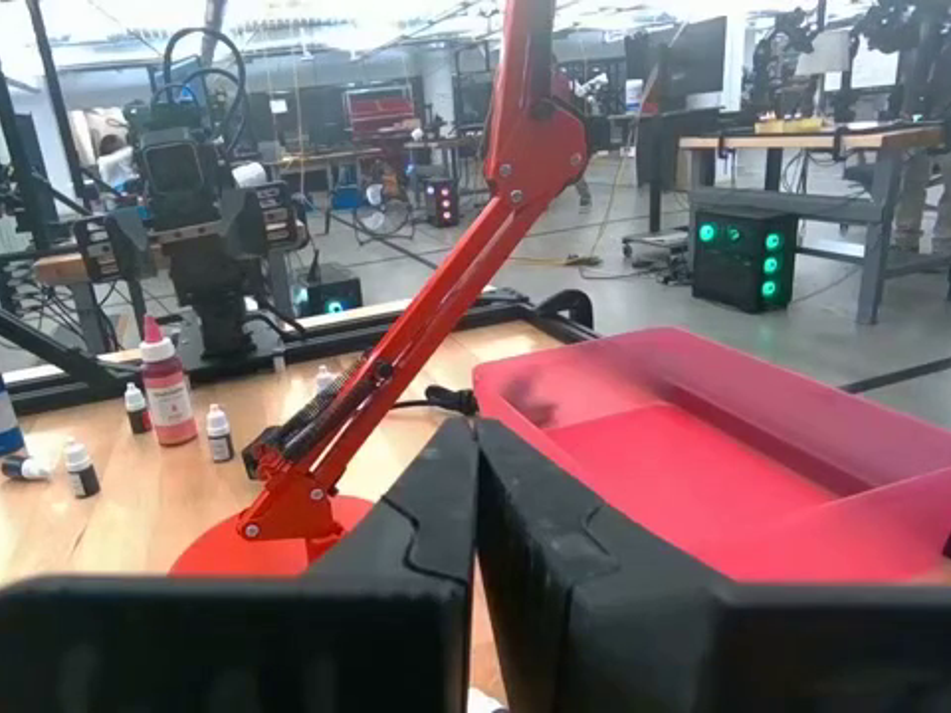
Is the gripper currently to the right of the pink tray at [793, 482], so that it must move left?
nope
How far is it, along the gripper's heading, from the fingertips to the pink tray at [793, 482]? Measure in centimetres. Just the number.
27.4
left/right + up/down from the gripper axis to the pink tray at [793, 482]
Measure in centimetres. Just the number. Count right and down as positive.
(25.0, 17.1)
